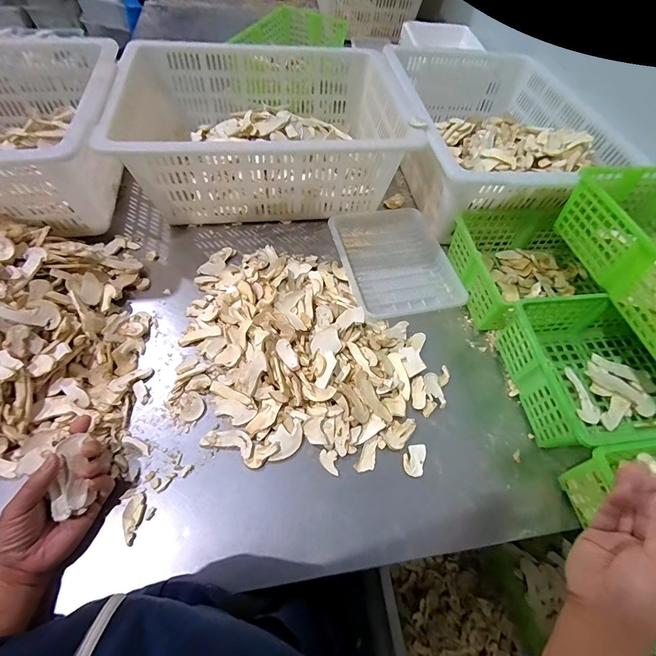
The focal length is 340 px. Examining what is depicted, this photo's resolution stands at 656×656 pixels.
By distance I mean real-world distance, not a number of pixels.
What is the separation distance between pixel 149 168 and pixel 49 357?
0.330 meters

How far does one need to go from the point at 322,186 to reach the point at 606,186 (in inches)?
18.99

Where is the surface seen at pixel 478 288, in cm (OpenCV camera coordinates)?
(25.8, -6.8, 57.8)

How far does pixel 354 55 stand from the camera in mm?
772

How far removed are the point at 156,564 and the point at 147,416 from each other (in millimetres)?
185

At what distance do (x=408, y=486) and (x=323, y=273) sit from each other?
383 millimetres

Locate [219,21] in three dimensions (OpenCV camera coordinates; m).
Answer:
(-0.421, -1.191, 1.304)

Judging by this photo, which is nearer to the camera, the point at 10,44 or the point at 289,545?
the point at 289,545

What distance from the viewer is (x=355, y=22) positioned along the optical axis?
3.995 ft

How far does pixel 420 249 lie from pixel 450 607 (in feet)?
2.756

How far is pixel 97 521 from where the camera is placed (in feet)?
1.335

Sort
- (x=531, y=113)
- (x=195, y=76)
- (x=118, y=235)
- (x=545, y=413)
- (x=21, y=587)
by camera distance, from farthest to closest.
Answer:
(x=531, y=113)
(x=195, y=76)
(x=118, y=235)
(x=545, y=413)
(x=21, y=587)

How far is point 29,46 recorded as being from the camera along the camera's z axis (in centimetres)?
70.7

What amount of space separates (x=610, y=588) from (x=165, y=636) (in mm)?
353

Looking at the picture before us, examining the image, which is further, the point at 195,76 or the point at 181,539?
the point at 195,76

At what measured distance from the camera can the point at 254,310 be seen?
1.826 ft

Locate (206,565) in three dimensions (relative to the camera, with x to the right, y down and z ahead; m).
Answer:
(-0.144, 0.282, 0.398)

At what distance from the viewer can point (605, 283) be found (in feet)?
1.684

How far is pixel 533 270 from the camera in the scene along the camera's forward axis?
67.3 cm

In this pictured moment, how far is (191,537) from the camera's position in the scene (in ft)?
1.344

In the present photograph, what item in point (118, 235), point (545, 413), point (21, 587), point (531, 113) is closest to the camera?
point (21, 587)

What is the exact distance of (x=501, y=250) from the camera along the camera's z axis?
2.313 ft
